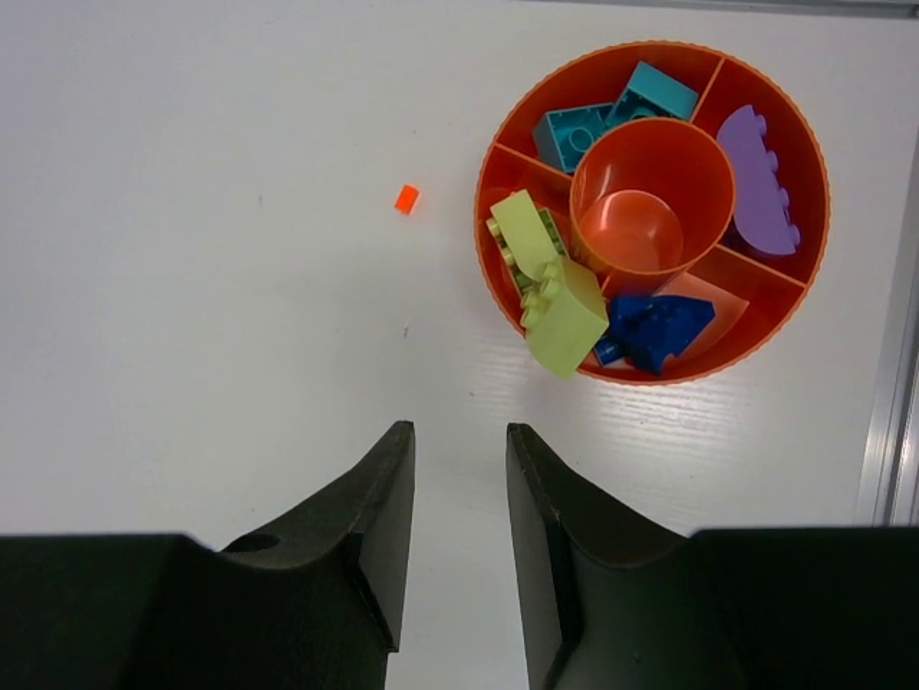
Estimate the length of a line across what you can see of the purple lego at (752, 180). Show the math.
Actual span: about 6.0 cm
Edge pixels: (732, 113), (775, 255)
Span in the image = sqrt((775 - 732)^2 + (255 - 113)^2) = 148 px
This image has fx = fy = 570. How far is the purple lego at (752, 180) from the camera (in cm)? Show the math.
Depth = focal length * actual span / span in the image = 570 * 6.0 / 148 = 23.1 cm
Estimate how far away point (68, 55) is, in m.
0.404
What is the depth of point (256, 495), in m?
0.373
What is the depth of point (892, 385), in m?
0.310
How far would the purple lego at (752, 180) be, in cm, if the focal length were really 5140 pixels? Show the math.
Depth = focal length * actual span / span in the image = 5140 * 6.0 / 148 = 208.4 cm
